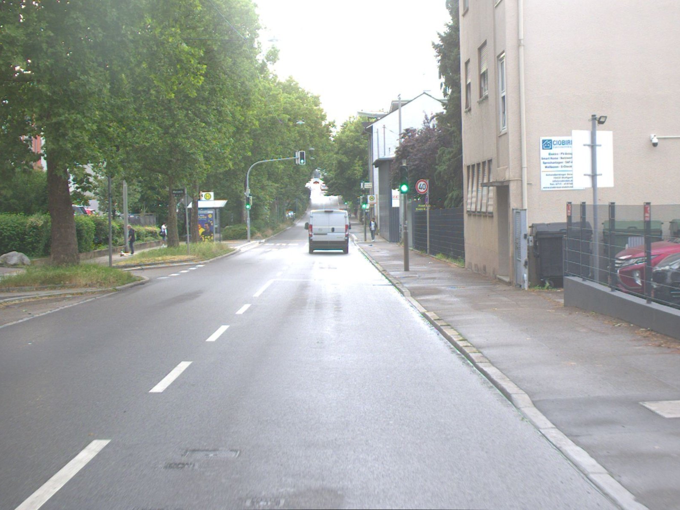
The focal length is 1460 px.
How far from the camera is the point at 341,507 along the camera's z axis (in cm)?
809

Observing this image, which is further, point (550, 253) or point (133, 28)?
point (133, 28)

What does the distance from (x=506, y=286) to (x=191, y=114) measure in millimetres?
28355

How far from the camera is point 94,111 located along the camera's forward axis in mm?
34031

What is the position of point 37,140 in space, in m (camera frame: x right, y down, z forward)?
(-7.38, -2.78, 35.52)

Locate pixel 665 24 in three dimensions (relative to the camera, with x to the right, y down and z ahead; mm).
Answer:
(7351, -5175, 32835)

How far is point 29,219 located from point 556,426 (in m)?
51.3

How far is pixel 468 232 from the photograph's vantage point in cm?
4937

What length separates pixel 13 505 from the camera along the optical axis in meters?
8.08

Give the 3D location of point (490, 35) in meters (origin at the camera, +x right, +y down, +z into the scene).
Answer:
(4.11, -5.96, 39.77)

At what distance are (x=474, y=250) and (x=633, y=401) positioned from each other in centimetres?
3475

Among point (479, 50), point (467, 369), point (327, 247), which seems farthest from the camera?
point (327, 247)

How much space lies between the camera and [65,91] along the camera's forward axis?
3362 centimetres

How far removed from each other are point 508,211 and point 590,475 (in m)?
27.6

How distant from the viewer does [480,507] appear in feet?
26.8

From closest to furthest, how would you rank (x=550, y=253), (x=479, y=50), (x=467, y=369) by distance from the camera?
(x=467, y=369) → (x=550, y=253) → (x=479, y=50)

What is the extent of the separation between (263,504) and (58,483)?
146 cm

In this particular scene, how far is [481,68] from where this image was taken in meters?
43.5

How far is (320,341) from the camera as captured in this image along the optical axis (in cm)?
1965

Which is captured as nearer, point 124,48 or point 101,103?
point 101,103

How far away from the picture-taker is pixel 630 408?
471 inches

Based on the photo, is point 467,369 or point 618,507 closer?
point 618,507

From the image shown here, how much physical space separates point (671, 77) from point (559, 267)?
16.8 feet
